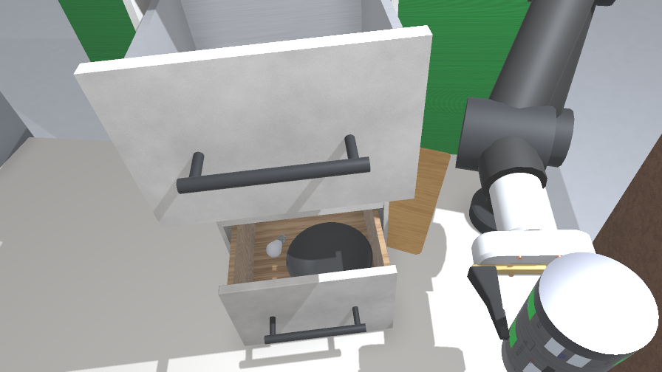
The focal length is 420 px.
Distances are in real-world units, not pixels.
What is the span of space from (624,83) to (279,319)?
2471mm

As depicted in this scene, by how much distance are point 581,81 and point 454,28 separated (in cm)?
166.4

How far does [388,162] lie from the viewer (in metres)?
0.339

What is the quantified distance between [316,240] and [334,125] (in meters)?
0.448

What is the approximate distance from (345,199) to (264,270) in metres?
0.397

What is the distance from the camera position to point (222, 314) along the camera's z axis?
67.9cm

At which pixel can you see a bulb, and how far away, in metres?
[275,246], 0.720 metres

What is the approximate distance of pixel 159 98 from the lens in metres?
0.277

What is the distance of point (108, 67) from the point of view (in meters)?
0.261

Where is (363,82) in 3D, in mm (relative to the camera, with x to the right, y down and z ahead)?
(21, -69, 283)

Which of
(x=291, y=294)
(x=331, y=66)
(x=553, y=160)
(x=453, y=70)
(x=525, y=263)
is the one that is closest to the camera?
(x=331, y=66)

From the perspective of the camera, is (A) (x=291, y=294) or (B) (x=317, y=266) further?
(B) (x=317, y=266)

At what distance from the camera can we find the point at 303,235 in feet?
2.358

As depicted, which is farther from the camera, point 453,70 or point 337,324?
point 453,70

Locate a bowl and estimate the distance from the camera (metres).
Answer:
(328, 250), 0.733 metres

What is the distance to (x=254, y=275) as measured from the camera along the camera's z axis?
0.713 metres

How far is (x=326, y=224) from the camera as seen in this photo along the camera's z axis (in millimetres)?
726

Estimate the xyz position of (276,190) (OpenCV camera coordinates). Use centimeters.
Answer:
(-4.5, 0.3, 35.0)

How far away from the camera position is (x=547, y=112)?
461mm
